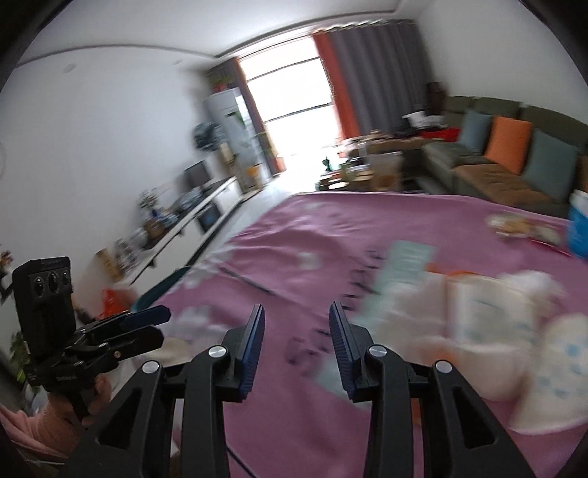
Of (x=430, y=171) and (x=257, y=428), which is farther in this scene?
(x=430, y=171)

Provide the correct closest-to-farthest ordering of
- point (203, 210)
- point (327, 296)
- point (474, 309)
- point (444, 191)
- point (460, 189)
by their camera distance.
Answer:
point (474, 309) < point (327, 296) < point (460, 189) < point (444, 191) < point (203, 210)

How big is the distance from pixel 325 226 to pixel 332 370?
0.227m

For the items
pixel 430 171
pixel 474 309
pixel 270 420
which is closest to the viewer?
pixel 474 309

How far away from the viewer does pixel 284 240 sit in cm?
34.1

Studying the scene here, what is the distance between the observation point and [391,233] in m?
0.280

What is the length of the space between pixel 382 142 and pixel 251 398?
2.409 metres

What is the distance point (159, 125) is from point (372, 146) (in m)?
2.540

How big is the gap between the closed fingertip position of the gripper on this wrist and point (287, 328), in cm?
8.7

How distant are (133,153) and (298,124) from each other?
2744mm

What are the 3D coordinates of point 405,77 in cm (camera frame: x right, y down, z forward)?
(169.7, -276.1, 237.7)

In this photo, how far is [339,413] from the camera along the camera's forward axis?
0.422 ft

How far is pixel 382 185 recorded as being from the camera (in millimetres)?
1014

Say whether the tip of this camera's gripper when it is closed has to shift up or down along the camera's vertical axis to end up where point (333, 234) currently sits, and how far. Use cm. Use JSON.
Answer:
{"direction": "up", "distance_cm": 6.4}

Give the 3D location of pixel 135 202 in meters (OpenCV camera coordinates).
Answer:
(-1.700, -0.548, 1.897)

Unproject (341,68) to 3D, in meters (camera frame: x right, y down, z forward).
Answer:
(0.714, -2.885, 2.570)

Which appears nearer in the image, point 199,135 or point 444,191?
point 444,191

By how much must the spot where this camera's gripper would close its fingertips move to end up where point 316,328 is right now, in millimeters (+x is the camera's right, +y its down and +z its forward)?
(17, 31, 70)

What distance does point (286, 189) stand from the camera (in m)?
3.087

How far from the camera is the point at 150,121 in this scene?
6.569ft

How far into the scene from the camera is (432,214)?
282 millimetres

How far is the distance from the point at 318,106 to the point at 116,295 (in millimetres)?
3837

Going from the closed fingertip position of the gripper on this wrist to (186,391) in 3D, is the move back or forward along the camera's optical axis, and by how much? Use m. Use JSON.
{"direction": "back", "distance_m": 0.076}

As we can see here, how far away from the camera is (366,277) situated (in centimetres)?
23.2

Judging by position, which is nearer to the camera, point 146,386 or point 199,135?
point 146,386

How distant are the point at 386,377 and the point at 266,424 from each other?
5.01 inches

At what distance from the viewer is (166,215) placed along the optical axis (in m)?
2.056
